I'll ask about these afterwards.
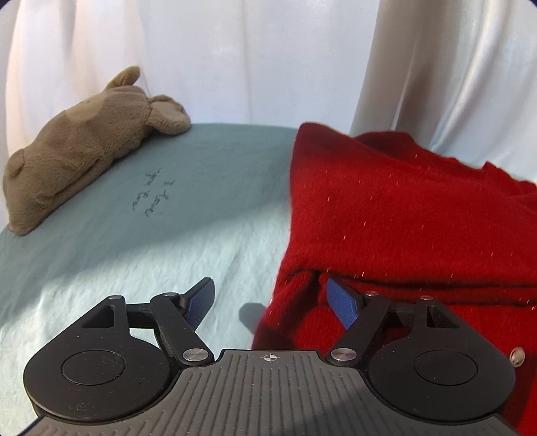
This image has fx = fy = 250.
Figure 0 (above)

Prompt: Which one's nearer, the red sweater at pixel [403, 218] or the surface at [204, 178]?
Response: The red sweater at pixel [403, 218].

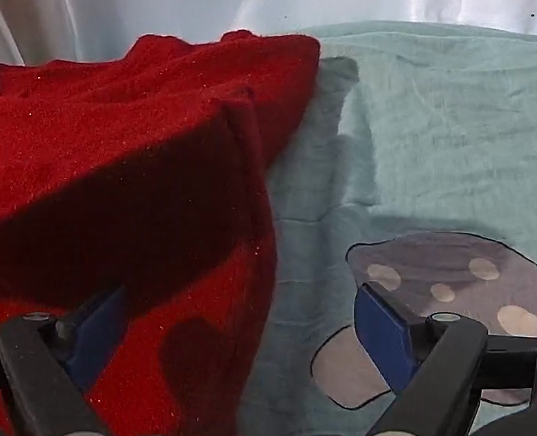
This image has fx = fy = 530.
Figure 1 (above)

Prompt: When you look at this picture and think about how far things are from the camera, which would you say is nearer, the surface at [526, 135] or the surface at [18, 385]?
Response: The surface at [18, 385].

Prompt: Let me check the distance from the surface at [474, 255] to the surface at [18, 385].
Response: Roughly 19.4 cm.

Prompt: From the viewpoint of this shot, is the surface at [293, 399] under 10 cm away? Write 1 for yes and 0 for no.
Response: 0

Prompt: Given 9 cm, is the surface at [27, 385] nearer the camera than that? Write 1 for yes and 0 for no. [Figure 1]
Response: 1

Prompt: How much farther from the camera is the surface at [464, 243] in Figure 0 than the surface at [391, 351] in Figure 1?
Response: 5.5 cm.

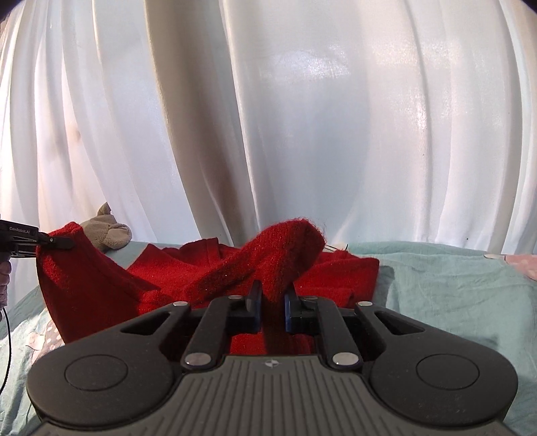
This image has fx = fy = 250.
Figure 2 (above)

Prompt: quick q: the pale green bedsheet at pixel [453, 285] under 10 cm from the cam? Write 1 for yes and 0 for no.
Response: 0

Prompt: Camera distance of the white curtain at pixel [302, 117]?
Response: Roughly 35.5 cm.

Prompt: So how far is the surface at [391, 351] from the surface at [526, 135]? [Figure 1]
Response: Roughly 20.8 cm.

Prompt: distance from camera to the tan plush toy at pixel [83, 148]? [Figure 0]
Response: Roughly 26.5 cm.

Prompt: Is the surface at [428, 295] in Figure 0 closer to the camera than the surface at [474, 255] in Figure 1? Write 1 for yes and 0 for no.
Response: 1

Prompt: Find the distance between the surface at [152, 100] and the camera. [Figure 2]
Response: Roughly 41.6 cm.

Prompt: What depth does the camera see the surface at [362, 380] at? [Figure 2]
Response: Roughly 4.7 cm.

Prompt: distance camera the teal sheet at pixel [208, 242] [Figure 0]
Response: Roughly 21.8 cm.

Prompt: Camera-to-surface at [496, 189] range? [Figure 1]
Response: Roughly 24.2 cm.

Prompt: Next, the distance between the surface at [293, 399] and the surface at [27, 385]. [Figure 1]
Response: Roughly 12.3 cm.

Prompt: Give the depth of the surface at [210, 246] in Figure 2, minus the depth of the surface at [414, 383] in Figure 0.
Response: 42.3 cm.

